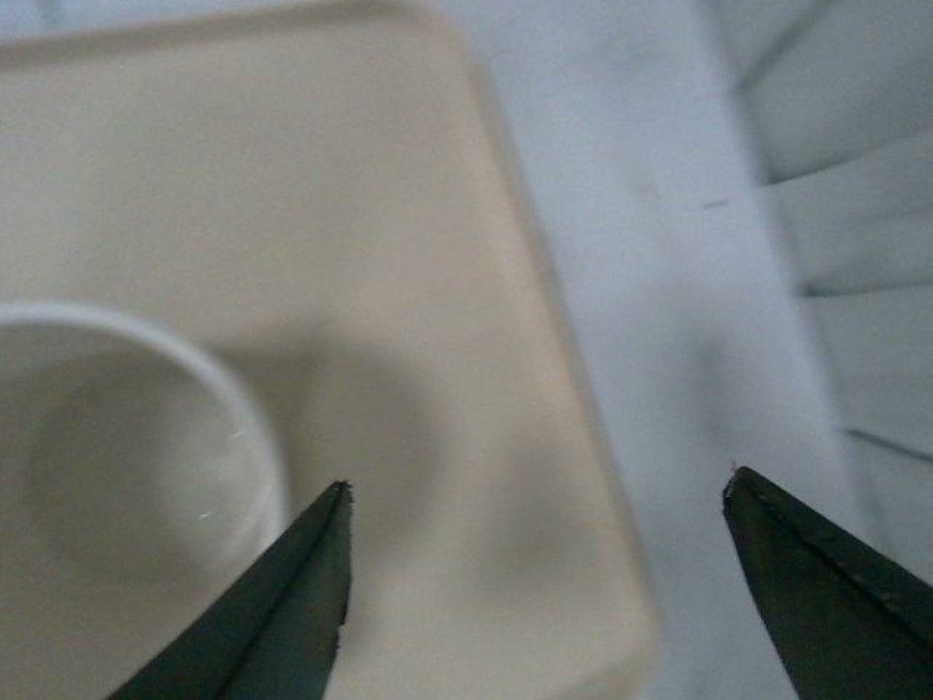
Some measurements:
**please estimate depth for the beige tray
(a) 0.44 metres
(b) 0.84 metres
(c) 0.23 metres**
(c) 0.23 metres

